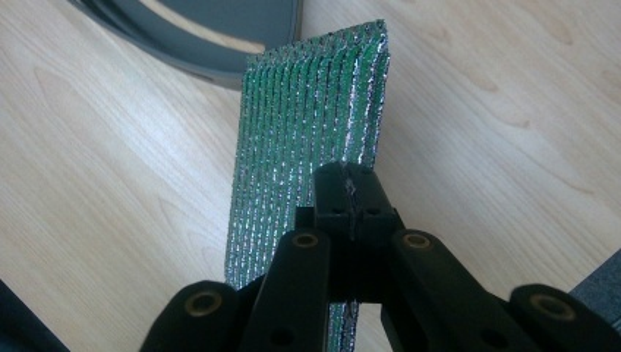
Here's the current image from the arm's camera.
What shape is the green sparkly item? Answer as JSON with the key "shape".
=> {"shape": "rectangular"}
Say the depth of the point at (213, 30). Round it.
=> approx. 9 inches
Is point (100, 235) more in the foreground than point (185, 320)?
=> nope
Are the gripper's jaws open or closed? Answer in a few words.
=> Closed, or nearly so
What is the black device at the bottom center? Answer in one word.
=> Gripper
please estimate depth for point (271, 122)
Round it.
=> approx. 6 inches
